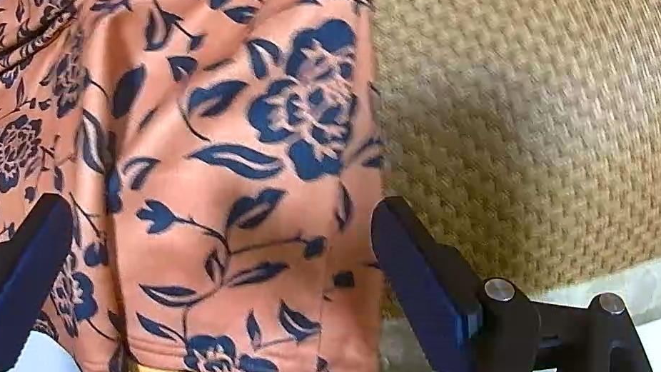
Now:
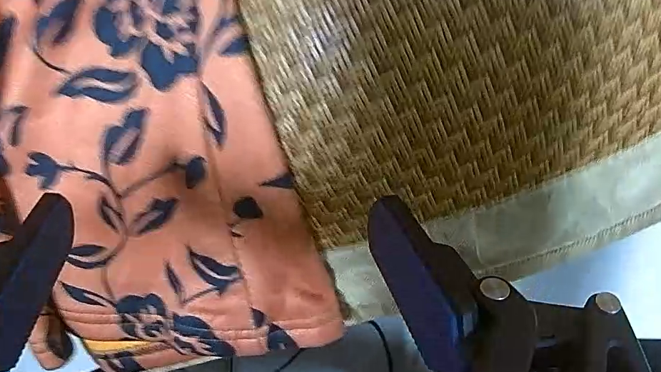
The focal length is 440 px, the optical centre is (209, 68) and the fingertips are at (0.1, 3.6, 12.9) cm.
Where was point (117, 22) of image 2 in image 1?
[272, 114]
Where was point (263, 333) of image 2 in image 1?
out of view
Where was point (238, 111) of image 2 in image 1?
[363, 208]
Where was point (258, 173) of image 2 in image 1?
[361, 254]
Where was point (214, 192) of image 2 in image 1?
[323, 264]
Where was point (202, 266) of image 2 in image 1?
[290, 319]
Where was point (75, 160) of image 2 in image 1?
[195, 215]
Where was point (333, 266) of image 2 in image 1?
[384, 332]
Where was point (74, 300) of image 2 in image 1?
[146, 331]
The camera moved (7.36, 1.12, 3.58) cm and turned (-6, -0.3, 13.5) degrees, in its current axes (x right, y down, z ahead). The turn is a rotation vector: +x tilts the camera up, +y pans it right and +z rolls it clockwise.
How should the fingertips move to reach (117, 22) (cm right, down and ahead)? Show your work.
Same point in image 1: (272, 114)
Lens distortion: small
Without the rotation = (272, 114) rotated by (6, 0.3, -13.5) degrees = (278, 52)
Shift in x = 278 - 117 = 161 px
Pixels from centre = 278 - 209 = 69 px
Depth = (focal length * move right - pixels from centre * move ahead) / shift = (440 * 7.36 - 69 * 3.58) / 161 = (3238.4 - 247.02) / 161 = 2991.38 / 161 = 18.6 cm
Right of the camera = (x - centre x) * depth / focal length = (117 - 209) * 18.6 / 440 = -3.9 cm
Down from the camera = (y - centre y) * depth / focal length = (22 - 68) * 18.6 / 440 = -1.9 cm
Offset = (right, down, depth) - fingertips = (-3.9, -1.9, 18.6) - (0.1, 3.6, 12.9) = (-4.0, -5.5, 5.7) cm
Would closing now pinch that exact spot? no
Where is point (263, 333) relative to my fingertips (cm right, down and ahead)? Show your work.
Same point in image 1: out of view, so can't triangulate
Estimated depth ~ 16.1 cm
Right of the camera ~ 2.3 cm
Down from the camera ~ 11.2 cm
Offset = (right, down, depth) - fingertips = (2.3, 11.2, 16.1) - (0.1, 3.6, 12.9) = (2.2, 7.6, 3.2) cm
Would closing now pinch that exact spot? no
